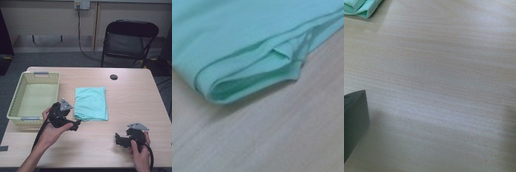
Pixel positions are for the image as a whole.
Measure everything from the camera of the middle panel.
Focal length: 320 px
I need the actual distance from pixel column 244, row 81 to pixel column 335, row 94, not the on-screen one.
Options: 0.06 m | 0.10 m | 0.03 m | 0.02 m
0.06 m
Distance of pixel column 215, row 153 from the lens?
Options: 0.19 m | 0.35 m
0.19 m
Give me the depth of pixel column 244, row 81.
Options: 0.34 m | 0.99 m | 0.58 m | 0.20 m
0.20 m
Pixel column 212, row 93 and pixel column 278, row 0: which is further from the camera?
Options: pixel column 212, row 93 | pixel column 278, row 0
pixel column 278, row 0
